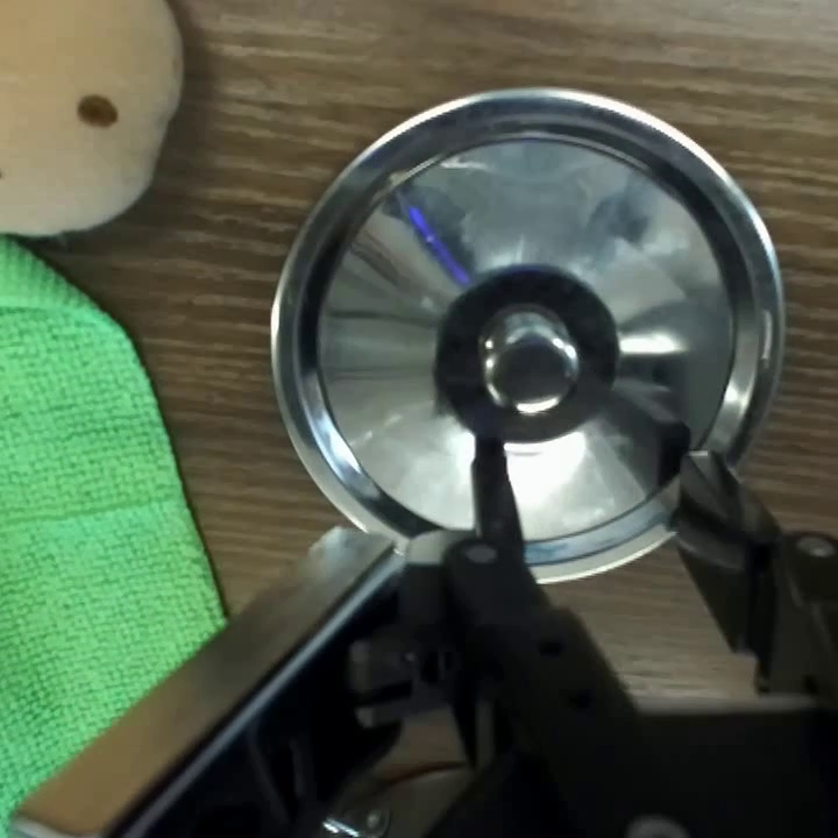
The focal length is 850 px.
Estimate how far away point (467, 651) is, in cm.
11.3
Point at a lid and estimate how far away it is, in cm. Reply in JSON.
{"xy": [530, 298], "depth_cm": 16.4}
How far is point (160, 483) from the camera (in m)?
0.18
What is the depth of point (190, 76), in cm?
15.5
